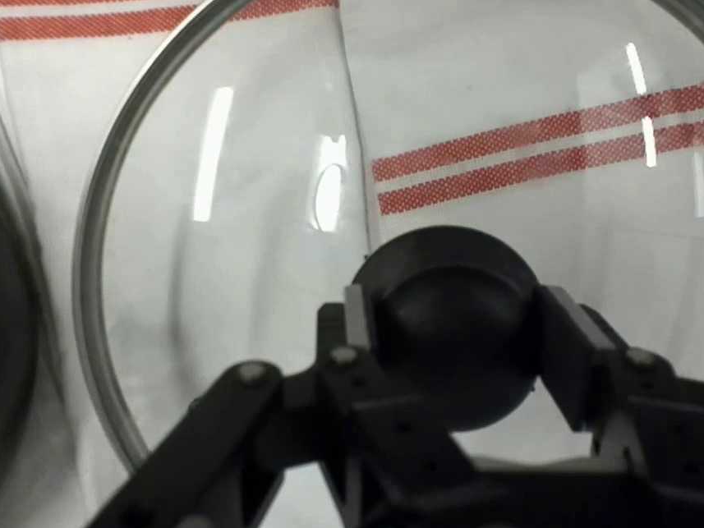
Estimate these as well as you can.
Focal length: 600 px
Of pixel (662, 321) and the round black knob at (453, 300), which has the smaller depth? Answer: the round black knob at (453, 300)
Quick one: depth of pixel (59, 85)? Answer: 10.5 in
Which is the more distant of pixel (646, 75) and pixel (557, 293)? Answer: pixel (646, 75)
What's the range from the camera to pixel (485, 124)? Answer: 10.2 in
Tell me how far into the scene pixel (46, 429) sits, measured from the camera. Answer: 11.3 in
